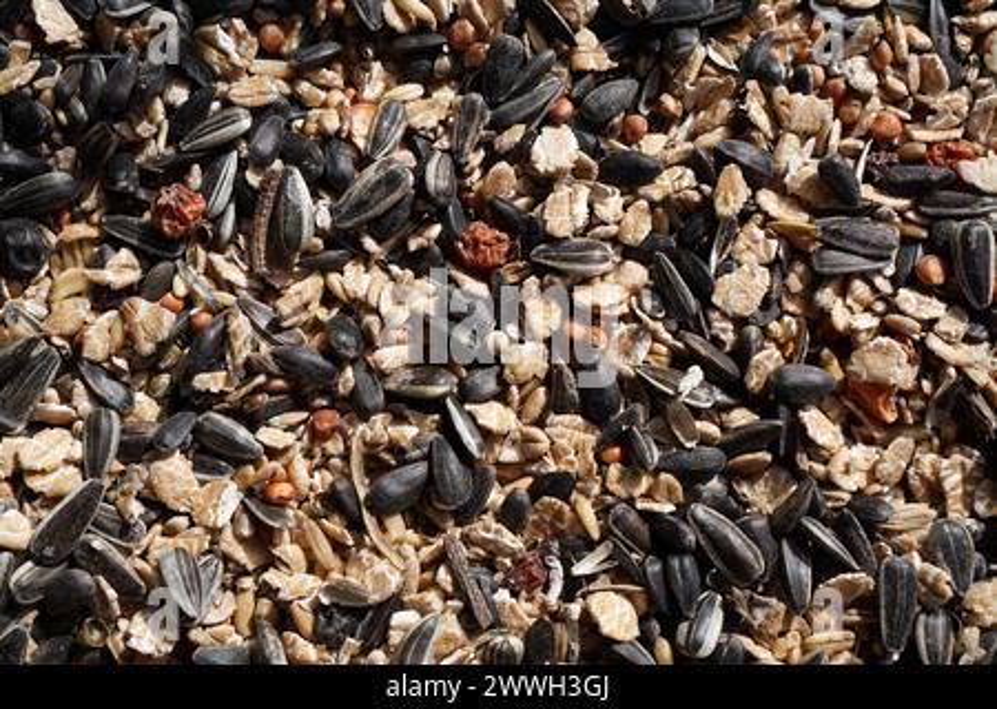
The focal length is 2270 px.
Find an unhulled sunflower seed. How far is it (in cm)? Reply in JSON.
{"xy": [896, 601], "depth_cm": 26.3}
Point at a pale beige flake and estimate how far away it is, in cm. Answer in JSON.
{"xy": [882, 364], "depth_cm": 26.3}
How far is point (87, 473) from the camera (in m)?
0.260
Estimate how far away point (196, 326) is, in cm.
26.3
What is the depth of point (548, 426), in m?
0.265
